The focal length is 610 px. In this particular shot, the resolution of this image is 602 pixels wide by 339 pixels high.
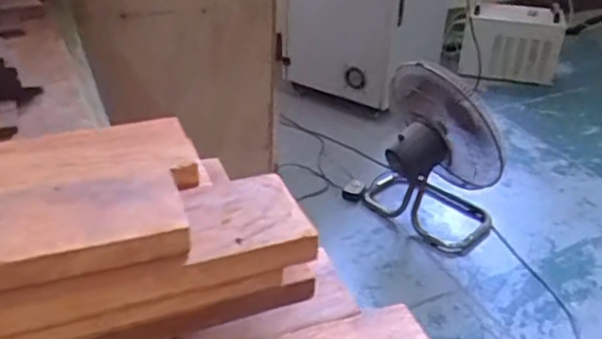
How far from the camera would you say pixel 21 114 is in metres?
0.499

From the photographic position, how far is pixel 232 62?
108.8 cm

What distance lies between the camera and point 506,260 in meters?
1.896

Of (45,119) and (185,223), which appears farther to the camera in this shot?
(45,119)

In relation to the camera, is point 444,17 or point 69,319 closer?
point 69,319

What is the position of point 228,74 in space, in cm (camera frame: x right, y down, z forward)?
(-13.1, -17.2, 110.2)

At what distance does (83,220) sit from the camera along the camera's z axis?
244 millimetres

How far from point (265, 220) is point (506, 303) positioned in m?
1.643

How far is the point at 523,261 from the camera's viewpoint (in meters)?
1.916

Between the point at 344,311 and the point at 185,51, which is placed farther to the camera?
the point at 185,51

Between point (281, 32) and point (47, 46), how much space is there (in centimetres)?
194.5

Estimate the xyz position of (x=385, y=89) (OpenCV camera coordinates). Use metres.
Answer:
(0.336, -0.317, 2.419)

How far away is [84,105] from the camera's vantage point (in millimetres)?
518

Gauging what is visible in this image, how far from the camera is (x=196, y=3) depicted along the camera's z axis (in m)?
0.988

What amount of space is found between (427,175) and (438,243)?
0.243 meters

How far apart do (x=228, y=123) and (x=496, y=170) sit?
1121mm

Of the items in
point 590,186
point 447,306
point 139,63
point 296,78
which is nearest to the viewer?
point 139,63

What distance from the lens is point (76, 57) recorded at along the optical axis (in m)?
0.614

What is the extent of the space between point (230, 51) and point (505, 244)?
1267mm

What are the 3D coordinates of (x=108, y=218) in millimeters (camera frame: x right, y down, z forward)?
(-78, 20, 246)

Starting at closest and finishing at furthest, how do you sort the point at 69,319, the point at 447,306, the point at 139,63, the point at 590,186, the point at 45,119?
the point at 69,319
the point at 45,119
the point at 139,63
the point at 447,306
the point at 590,186

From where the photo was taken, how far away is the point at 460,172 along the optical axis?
2025 millimetres

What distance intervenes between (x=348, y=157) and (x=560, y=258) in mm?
840
